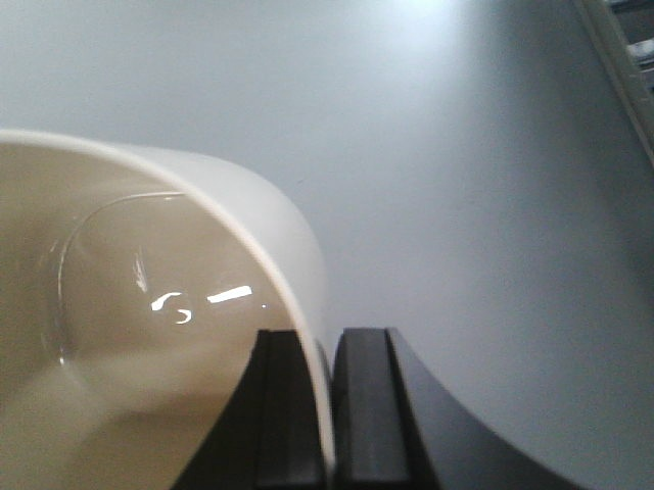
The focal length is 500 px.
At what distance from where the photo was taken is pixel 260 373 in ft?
0.309

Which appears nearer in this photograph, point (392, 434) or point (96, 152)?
point (392, 434)

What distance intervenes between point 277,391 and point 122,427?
0.106 metres

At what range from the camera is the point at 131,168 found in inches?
5.94

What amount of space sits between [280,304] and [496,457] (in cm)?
11.8

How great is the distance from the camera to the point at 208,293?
0.183 metres

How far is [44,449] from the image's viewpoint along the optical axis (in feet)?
0.500

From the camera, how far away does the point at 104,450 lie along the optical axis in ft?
0.526

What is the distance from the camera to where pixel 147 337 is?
0.590 feet

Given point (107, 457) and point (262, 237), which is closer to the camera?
point (262, 237)

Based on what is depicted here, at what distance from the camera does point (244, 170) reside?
339 mm

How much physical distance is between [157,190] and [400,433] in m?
0.121

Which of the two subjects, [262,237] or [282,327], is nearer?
[262,237]

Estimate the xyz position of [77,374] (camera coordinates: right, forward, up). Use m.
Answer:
(-0.085, 0.175, -0.050)

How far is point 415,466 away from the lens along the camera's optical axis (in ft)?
0.238

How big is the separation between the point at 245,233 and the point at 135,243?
94 millimetres

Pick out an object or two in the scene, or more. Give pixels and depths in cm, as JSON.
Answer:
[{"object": "white bin", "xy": [133, 337], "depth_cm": 17.9}]

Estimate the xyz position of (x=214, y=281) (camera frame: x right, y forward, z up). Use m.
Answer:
(-0.041, 0.183, -0.019)
